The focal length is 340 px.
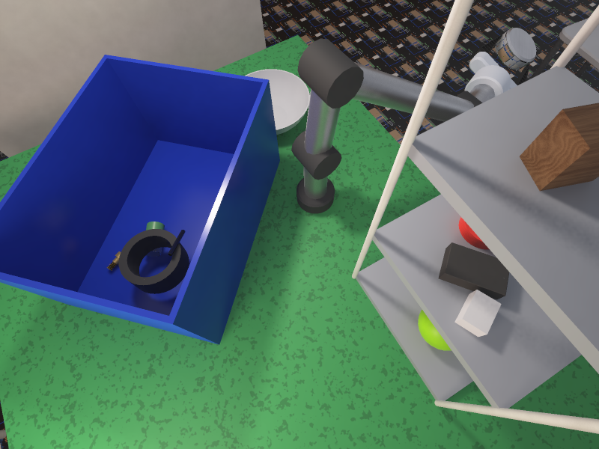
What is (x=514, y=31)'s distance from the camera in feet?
2.377

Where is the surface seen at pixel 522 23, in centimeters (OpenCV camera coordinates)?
(135.1, -122.0, 204.2)

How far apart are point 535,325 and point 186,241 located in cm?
57.8

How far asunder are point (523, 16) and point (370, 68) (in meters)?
2.325

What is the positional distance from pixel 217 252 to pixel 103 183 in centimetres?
32.3

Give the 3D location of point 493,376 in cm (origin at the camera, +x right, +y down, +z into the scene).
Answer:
(21.3, 16.7, 37.0)

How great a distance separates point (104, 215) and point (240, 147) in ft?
1.159

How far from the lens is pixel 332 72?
0.403m

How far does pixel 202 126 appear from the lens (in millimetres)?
693

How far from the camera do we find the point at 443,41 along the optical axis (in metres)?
0.196

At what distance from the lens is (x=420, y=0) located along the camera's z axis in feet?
7.117

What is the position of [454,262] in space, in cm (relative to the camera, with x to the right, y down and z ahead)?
(18.6, 4.5, 40.4)

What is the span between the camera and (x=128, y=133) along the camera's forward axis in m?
0.679

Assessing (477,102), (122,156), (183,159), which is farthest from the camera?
(183,159)

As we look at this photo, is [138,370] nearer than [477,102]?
Yes

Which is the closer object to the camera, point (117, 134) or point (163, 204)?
point (117, 134)

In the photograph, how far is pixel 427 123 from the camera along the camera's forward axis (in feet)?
5.683

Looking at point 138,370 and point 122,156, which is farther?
point 122,156

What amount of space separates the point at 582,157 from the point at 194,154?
2.283ft

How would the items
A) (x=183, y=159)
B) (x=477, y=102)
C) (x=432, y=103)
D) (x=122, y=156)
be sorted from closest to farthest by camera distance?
(x=432, y=103) < (x=477, y=102) < (x=122, y=156) < (x=183, y=159)

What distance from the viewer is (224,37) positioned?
3.620 feet

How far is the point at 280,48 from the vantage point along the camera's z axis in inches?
35.78

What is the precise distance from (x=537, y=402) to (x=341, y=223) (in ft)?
1.425
